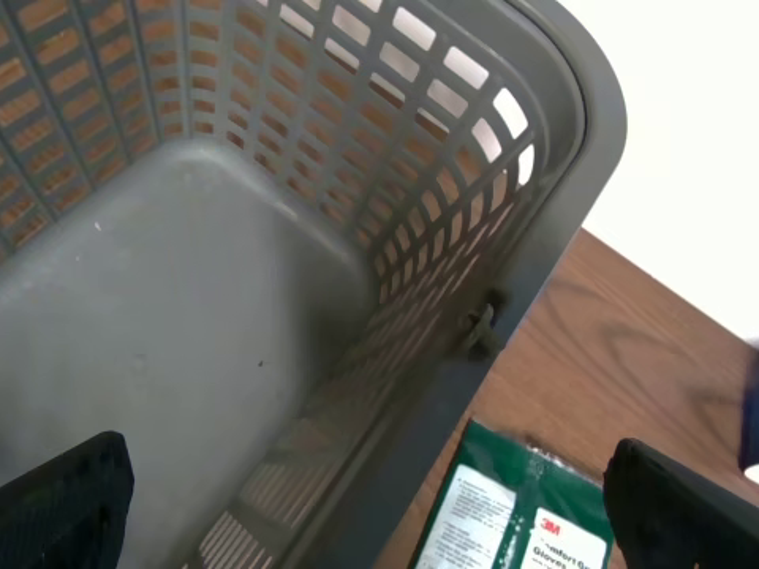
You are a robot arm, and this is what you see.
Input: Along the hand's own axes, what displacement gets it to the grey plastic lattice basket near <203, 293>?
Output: left 5.4 in / down 4.7 in / forward 12.0 in
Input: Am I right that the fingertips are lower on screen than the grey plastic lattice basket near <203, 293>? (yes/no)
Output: yes
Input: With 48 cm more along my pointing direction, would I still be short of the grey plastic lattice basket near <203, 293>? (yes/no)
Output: no
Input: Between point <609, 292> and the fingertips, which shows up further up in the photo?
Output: point <609, 292>
